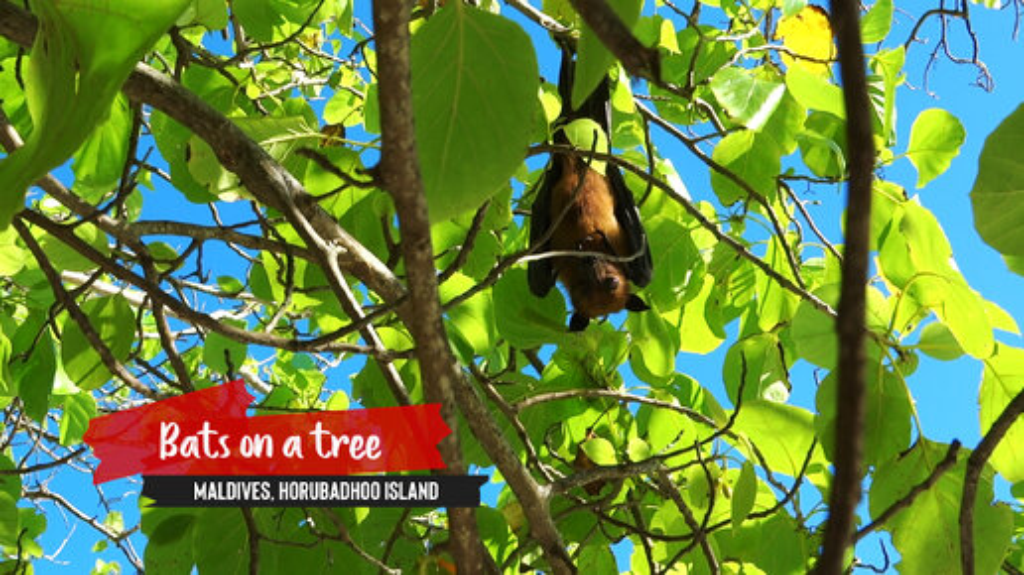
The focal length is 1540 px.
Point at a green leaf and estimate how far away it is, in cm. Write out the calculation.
Position in the image: (471, 106)
Opposite edges: (463, 211), (479, 10)
Size in pixels = sqrt((479 - 463)^2 + (211 - 10)^2) = 202 px
Actual size ≈ 12.3 cm
Depth = focal length * actual size / size in pixels = 1540 * 12.3 / 202 = 93.8 cm
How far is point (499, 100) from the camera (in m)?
0.944
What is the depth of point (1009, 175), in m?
1.008
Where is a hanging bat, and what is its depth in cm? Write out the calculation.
Position in the image: (588, 221)
Opposite edges: (568, 50), (598, 316)
Size in pixels = sqrt((598 - 568)^2 + (316 - 50)^2) = 268 px
Actual size ≈ 30.6 cm
Depth = focal length * actual size / size in pixels = 1540 * 30.6 / 268 = 175.8 cm
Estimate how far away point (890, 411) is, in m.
1.233
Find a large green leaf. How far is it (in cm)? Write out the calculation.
Position in the image: (933, 276)
Opposite edges: (894, 209), (987, 355)
Size in pixels = sqrt((987 - 894)^2 + (355 - 209)^2) = 173 px
Actual size ≈ 14.1 cm
Depth = focal length * actual size / size in pixels = 1540 * 14.1 / 173 = 125.5 cm
